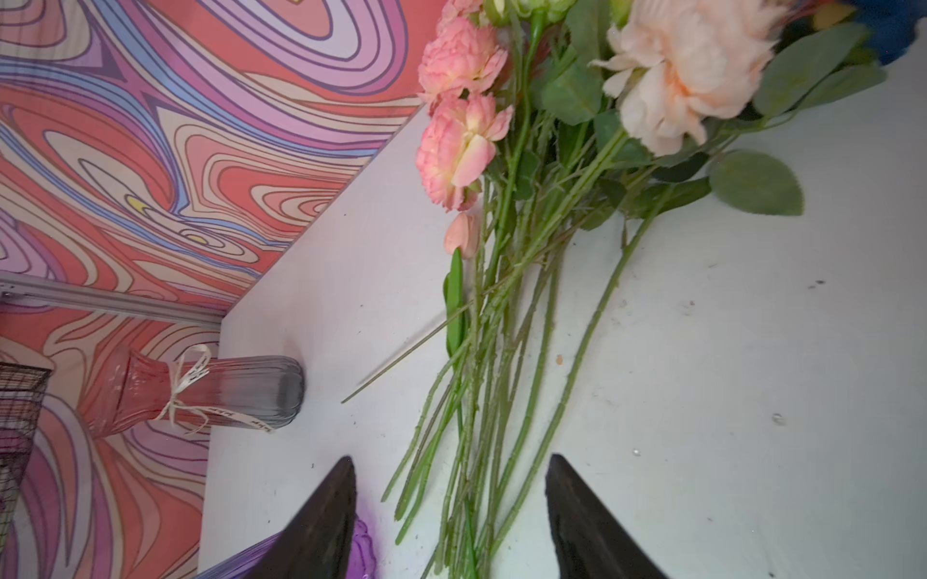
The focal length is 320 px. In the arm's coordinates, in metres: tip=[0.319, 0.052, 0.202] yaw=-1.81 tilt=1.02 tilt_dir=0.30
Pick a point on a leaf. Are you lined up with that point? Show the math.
Leaf: at (754, 184)
Going straight down, the gripper lands at: (611, 437)
Offset right in the image ≈ 0.112 m
Offset up in the image ≈ 0.145 m
Image right, in the arm's axes = (cos(yaw), sin(yaw)) = (cos(-1.81), sin(-1.81)) = (-0.237, -0.972)
Image up, in the arm's axes = (-sin(yaw), cos(yaw)) = (0.972, -0.237)
Move = offset right * image right + offset up * image up = 0.112 * (-0.237, -0.972) + 0.145 * (0.972, -0.237) = (0.114, -0.143) m
New position = tip + move = (0.319, 0.052) + (0.114, -0.143) = (0.433, -0.091) m
Length of the move = sqrt(0.114^2 + (-0.143)^2) = 0.183 m
Lined up (within 0.02 m)? 0.183 >= 0.02, so no
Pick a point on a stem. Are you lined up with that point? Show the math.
Stem: at (654, 212)
Going straight down, the gripper lands at: (611, 437)
Offset right in the image ≈ 0.058 m
Offset up in the image ≈ 0.137 m
Image right, in the arm's axes = (cos(yaw), sin(yaw)) = (cos(-1.81), sin(-1.81)) = (-0.237, -0.972)
Image up, in the arm's axes = (-sin(yaw), cos(yaw)) = (0.972, -0.237)
Move = offset right * image right + offset up * image up = 0.058 * (-0.237, -0.972) + 0.137 * (0.972, -0.237) = (0.119, -0.089) m
New position = tip + move = (0.319, 0.052) + (0.119, -0.089) = (0.438, -0.037) m
Length of the move = sqrt(0.119^2 + (-0.089)^2) = 0.149 m
Lined up (within 0.02 m)? 0.149 >= 0.02, so no
